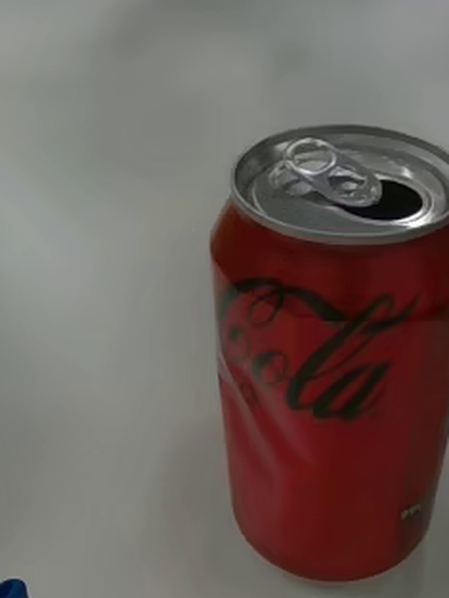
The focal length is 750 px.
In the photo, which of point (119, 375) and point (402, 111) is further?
point (402, 111)

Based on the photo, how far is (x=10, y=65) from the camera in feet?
2.01

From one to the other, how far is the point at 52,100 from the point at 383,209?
0.43 metres

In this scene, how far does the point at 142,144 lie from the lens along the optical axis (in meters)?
0.49

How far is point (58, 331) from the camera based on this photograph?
1.107ft

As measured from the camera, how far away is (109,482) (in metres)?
0.26

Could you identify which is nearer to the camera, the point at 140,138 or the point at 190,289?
the point at 190,289

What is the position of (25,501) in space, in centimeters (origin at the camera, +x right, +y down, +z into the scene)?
(-6.8, 7.0, 26.0)

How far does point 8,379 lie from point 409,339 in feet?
0.65

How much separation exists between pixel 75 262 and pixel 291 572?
0.686 ft

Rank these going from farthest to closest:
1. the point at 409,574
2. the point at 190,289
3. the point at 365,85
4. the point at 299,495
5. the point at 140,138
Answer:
the point at 365,85, the point at 140,138, the point at 190,289, the point at 409,574, the point at 299,495

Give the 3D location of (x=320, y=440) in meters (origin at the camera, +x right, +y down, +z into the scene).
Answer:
(0.024, 0.035, 0.182)

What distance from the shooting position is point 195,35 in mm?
660

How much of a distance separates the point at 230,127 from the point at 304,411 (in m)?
0.36

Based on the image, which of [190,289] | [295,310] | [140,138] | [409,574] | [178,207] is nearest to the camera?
[295,310]

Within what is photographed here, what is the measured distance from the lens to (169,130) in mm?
506

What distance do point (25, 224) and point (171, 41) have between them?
295 mm

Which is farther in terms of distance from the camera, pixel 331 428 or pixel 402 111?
pixel 402 111

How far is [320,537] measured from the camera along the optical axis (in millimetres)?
208

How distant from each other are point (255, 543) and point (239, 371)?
70 mm

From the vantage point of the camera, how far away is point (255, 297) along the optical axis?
0.552ft

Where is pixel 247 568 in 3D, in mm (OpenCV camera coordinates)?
(7, 85, 231)

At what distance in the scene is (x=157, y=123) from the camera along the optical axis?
517 mm
